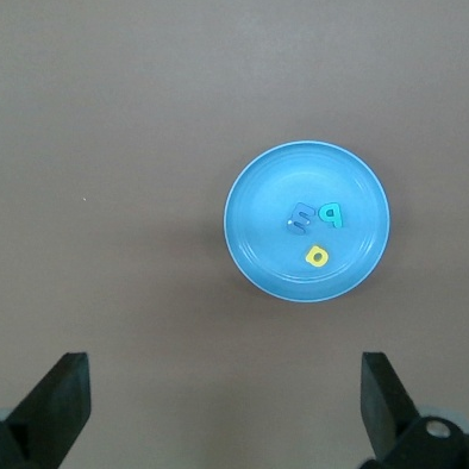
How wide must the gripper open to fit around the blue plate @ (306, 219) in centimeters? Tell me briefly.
Best guess: 19.6 centimetres.
